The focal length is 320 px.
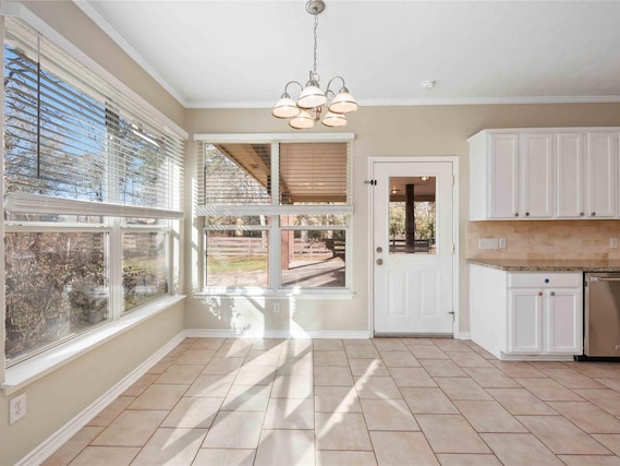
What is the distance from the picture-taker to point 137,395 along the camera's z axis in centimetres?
237

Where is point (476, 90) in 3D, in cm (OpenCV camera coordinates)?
(176, -151, 339)

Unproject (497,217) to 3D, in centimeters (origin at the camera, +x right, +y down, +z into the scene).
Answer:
(193, -16, 331)

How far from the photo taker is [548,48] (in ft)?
8.59

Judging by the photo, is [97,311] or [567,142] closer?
[97,311]

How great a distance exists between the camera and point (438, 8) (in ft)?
6.99

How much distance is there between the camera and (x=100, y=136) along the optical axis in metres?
2.20

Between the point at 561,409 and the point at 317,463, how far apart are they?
1802 millimetres

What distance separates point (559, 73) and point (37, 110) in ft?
13.6

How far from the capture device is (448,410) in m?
2.22

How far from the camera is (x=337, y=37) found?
2.43 metres

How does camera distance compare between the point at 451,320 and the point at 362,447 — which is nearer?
the point at 362,447

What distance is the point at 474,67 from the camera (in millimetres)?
2906

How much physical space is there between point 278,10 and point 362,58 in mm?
898

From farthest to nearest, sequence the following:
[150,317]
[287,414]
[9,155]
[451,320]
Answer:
[451,320], [150,317], [287,414], [9,155]

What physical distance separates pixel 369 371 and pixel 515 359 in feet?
4.85

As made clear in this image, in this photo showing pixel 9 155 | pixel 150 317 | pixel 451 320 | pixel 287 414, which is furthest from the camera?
pixel 451 320

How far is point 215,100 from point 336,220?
195 cm

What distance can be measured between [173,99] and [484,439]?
3920 mm

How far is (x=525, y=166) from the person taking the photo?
3.29 metres

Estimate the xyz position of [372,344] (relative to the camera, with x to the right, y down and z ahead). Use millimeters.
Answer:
(676, 1216, 3489)

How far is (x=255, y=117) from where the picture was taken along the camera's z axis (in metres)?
3.65

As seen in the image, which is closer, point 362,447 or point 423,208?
point 362,447
